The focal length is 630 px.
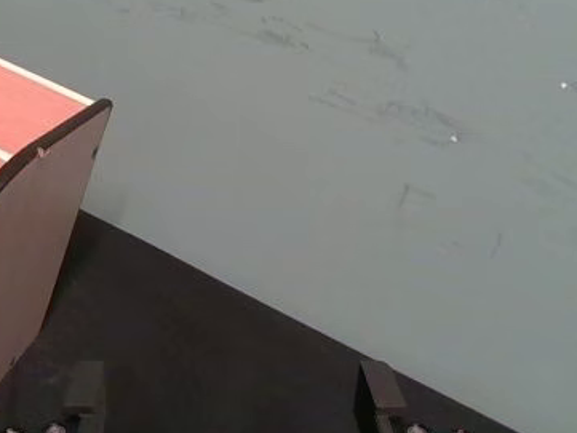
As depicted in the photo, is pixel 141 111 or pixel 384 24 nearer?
pixel 384 24

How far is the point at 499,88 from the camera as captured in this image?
38.0 centimetres

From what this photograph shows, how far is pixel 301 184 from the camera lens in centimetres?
42.6

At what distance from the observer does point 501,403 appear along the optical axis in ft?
1.53

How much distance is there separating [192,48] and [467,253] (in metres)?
0.22

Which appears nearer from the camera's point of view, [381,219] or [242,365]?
[242,365]

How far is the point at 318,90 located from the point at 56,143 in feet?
0.71

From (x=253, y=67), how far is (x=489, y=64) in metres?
0.14

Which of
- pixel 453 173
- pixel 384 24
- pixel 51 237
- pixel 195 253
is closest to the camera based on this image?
pixel 51 237

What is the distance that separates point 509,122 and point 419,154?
0.177ft

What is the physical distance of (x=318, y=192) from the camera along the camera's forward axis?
42.7cm

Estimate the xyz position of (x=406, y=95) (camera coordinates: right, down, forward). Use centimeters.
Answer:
(7.1, -7.4, 39.2)

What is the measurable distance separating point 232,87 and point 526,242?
0.687 feet

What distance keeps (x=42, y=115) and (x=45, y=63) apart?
183mm

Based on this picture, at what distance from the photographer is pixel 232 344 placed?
390 mm

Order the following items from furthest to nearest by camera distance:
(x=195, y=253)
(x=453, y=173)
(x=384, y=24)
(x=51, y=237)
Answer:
(x=195, y=253), (x=453, y=173), (x=384, y=24), (x=51, y=237)

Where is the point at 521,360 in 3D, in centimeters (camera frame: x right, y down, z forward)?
(15.5, 9.6, 45.1)

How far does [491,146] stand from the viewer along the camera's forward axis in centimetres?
39.6

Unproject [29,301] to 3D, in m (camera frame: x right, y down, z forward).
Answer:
(-0.118, 0.039, 0.276)

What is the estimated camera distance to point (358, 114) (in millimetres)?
401

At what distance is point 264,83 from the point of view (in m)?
0.40

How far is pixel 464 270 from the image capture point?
0.43 m

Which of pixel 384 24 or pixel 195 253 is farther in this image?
pixel 195 253
